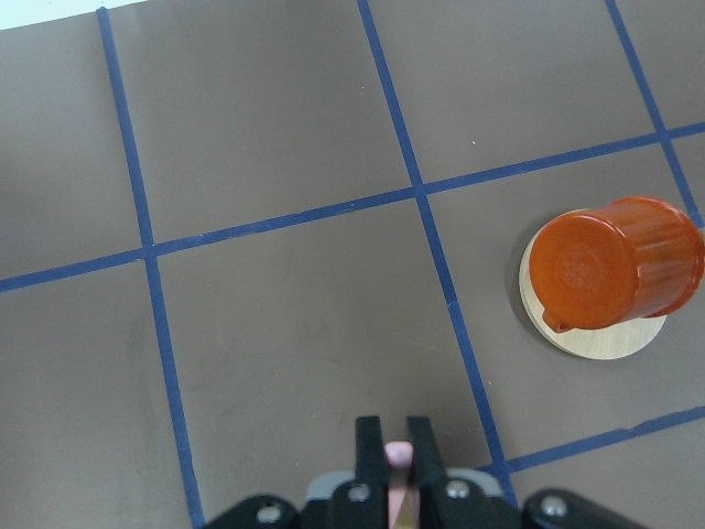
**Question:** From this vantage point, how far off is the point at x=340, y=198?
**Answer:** Approx. 44.4cm.

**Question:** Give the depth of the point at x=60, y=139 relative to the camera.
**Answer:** Approx. 44.4cm.

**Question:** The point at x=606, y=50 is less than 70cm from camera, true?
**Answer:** Yep.

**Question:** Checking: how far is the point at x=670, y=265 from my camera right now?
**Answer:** Approx. 27.4cm.

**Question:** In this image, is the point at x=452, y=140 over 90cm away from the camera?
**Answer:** Nope.

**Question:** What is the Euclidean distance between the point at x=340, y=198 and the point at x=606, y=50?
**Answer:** Approx. 29.3cm.

